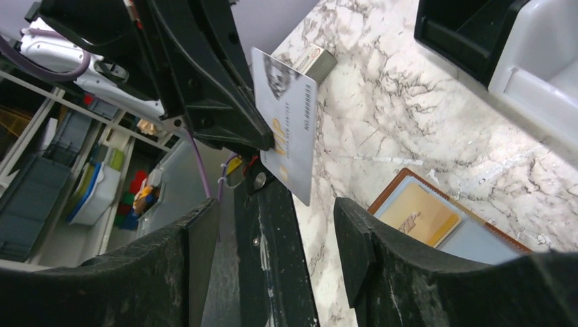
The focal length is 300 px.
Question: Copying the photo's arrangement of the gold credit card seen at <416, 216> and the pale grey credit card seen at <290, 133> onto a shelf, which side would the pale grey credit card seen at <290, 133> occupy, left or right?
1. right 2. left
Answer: 2.

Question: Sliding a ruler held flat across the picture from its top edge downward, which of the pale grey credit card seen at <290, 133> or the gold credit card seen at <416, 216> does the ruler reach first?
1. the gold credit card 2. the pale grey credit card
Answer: 2.

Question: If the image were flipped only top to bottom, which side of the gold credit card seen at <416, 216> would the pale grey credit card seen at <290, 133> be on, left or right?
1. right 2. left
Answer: 2.

